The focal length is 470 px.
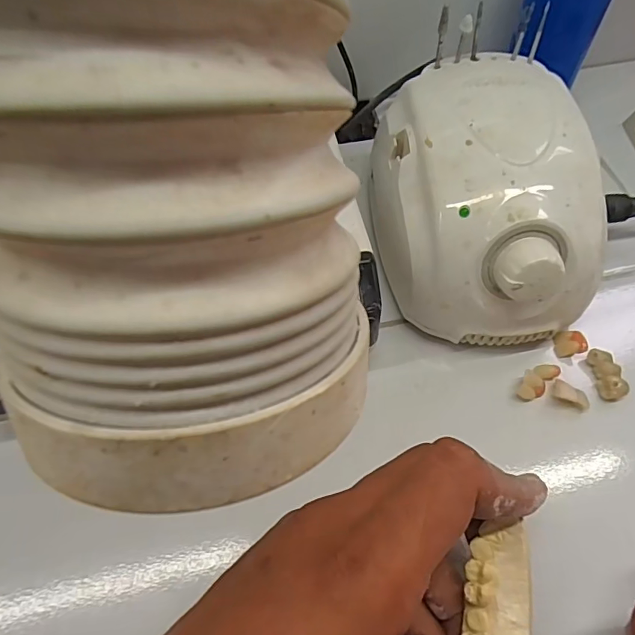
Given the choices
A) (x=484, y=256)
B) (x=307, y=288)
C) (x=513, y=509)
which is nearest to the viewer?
(x=307, y=288)

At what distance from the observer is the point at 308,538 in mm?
154

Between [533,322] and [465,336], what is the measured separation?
33mm

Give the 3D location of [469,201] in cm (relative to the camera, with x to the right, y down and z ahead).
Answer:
(6.9, -5.3, 21.7)

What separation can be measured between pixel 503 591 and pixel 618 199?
0.22m

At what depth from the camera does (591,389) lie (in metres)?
0.24

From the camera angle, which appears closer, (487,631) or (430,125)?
(487,631)

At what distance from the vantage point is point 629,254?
292 millimetres

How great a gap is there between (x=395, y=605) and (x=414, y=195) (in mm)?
175

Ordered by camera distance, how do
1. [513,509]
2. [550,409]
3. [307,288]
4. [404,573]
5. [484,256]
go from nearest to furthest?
[307,288] → [404,573] → [513,509] → [484,256] → [550,409]

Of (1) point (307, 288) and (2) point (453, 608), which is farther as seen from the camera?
(2) point (453, 608)

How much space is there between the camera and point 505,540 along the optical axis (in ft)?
0.58

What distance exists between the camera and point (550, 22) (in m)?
0.29

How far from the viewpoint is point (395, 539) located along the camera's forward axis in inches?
5.53

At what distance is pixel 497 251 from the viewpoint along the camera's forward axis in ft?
0.71

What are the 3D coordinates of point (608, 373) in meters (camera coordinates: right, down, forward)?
(0.147, 0.028, 0.241)

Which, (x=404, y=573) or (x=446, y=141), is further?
(x=446, y=141)

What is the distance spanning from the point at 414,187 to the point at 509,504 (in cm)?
14.8

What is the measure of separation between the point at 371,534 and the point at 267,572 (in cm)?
3.7

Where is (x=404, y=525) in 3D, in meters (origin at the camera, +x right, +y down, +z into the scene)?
(0.026, 0.062, 0.143)

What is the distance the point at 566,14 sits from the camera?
0.29 m

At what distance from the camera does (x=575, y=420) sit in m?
0.24

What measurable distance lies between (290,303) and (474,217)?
17.6 cm
